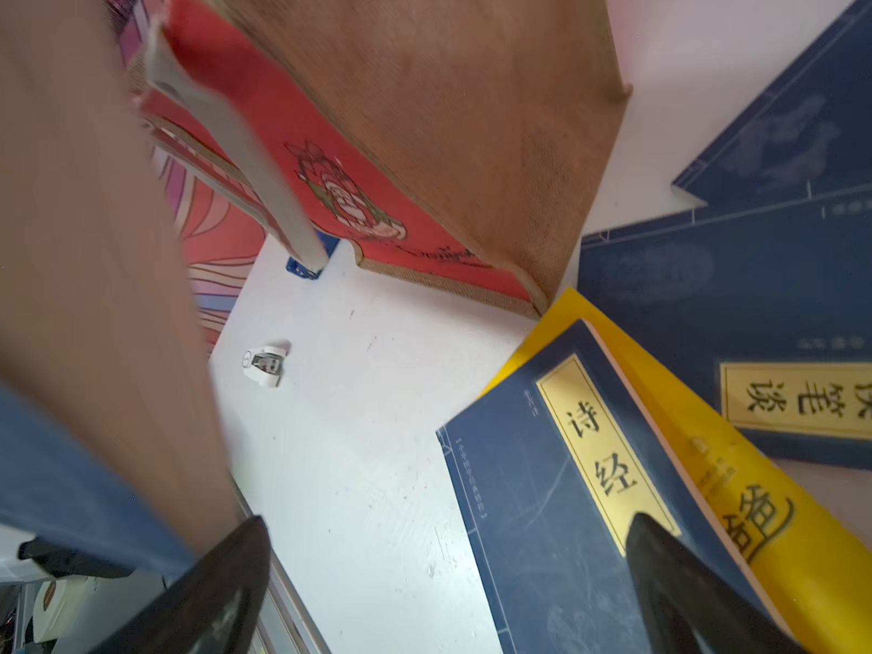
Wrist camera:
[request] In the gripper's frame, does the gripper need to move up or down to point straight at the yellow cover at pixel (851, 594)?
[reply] Down
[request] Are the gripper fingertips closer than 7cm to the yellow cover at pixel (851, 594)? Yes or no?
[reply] No
